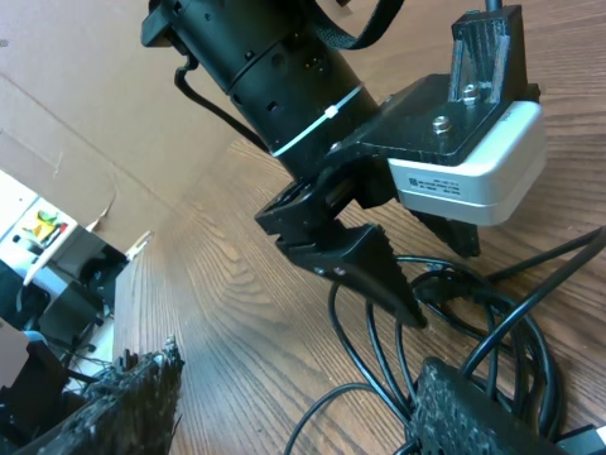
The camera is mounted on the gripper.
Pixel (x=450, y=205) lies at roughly 14.0 centimeters from the camera.
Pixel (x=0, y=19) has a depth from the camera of 74.7 centimeters.
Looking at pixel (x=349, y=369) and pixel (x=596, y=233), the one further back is pixel (x=349, y=369).
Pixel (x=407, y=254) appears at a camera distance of 32.8 centimeters.
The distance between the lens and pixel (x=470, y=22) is 13.7 centimeters.
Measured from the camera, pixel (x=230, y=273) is 53.5 centimeters away.
